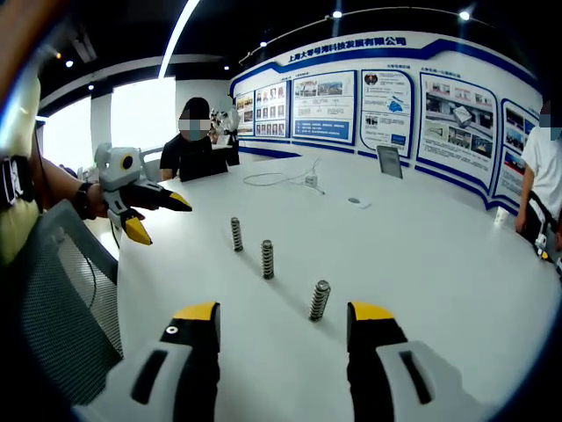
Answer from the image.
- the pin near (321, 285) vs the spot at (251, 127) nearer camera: The pin near (321, 285)
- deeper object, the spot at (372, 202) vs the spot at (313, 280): The spot at (372, 202)
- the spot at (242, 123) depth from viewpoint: 393.1 centimetres
